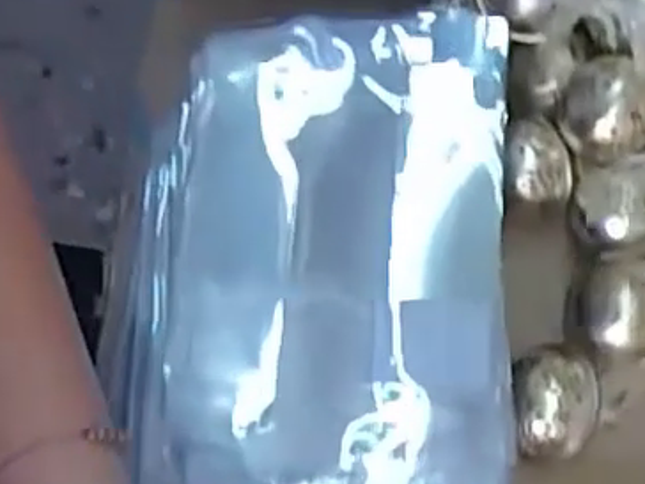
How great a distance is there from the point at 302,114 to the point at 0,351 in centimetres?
23.4

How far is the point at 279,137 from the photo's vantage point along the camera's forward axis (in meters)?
0.538

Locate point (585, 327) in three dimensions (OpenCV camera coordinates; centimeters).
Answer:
(14.2, 4.6, 55.2)

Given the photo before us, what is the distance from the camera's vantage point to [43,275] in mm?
352

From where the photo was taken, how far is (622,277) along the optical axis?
548 mm

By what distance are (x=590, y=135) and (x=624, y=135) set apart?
0.056 ft

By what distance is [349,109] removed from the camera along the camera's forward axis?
54.3 centimetres

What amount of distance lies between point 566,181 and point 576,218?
0.022 metres

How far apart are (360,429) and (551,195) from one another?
172mm

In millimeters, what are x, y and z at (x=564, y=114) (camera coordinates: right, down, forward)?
(130, -68, 561)

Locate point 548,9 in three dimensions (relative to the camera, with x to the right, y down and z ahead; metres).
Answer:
(0.120, -0.122, 0.559)

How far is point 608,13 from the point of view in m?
0.542

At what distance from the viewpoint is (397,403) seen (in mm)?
503

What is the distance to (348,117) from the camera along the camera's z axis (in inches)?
21.34

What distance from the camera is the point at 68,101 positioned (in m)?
1.506

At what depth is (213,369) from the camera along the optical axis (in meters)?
0.512
